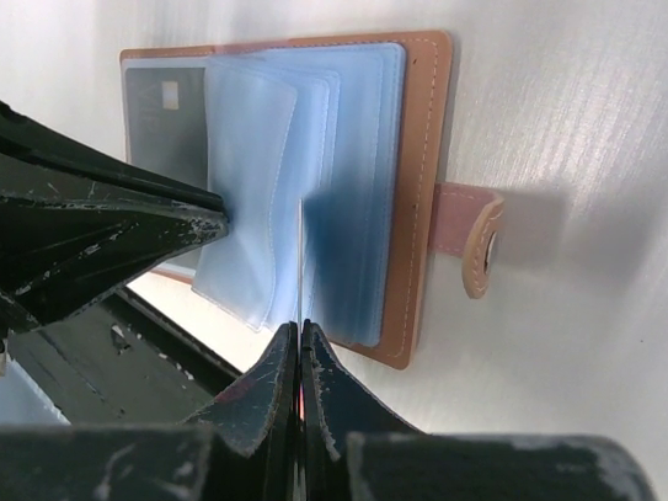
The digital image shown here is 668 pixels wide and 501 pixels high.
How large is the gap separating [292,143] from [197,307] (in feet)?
0.344

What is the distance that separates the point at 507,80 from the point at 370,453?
12.2cm

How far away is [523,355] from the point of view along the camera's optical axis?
141 millimetres

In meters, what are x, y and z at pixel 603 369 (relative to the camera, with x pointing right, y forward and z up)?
(0.071, 0.129, -0.032)

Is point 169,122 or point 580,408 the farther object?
point 169,122

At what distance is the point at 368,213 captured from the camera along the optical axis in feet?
0.508

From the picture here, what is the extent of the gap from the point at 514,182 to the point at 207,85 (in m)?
0.121

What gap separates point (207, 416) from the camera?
0.251 ft

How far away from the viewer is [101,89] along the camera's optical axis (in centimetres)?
24.5

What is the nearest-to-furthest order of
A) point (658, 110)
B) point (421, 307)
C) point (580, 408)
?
point (658, 110), point (580, 408), point (421, 307)

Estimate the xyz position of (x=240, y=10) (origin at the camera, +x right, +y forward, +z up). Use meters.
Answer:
(-0.035, 0.180, 0.089)

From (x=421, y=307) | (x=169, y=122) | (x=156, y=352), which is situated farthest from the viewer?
(x=156, y=352)

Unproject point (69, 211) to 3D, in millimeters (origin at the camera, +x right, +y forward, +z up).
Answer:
(-87, 155, 13)

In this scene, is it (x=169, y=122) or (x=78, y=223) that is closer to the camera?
(x=78, y=223)

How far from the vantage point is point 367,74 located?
146 mm

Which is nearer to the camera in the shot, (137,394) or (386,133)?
(386,133)

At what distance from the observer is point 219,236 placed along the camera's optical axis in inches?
7.61

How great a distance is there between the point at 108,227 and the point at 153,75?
0.076 m

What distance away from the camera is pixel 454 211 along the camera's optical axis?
0.143 metres

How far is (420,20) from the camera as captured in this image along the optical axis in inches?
5.55

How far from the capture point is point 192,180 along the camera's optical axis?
203mm

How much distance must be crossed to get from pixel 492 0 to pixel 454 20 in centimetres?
1.1

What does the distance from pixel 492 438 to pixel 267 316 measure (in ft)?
0.529
